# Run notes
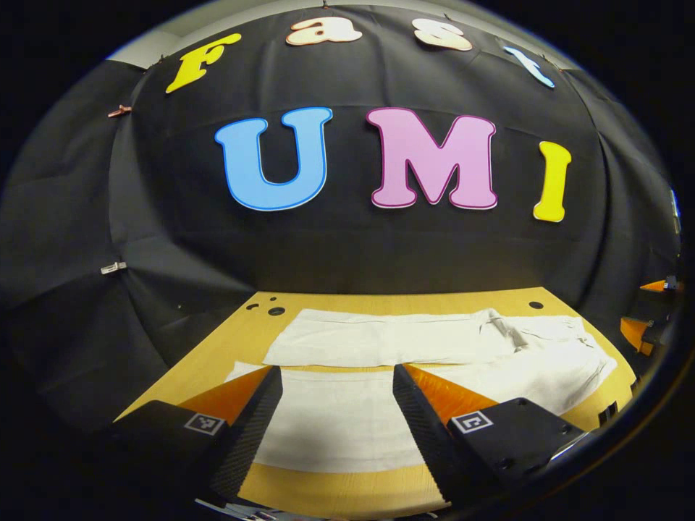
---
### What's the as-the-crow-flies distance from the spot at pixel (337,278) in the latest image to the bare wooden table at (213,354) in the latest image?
About 44.1 cm

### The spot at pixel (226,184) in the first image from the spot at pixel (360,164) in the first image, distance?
About 37.2 cm

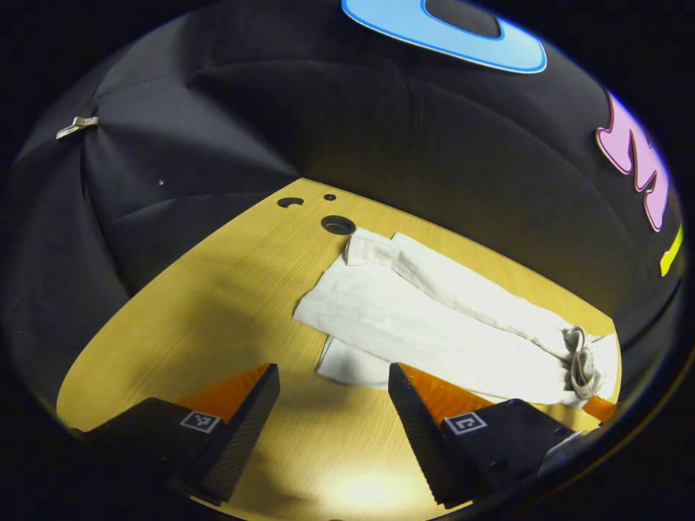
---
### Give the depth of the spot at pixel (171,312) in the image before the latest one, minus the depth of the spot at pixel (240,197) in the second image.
18.5 cm

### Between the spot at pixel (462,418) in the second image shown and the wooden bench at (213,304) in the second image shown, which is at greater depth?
The wooden bench at (213,304) in the second image shown

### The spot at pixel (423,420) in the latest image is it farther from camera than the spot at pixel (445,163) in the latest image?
No

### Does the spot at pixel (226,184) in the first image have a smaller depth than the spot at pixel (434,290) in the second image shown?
No

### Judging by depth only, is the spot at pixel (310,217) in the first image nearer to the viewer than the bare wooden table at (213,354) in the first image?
No

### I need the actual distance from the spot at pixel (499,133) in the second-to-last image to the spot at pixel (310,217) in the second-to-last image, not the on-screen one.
About 62.1 cm

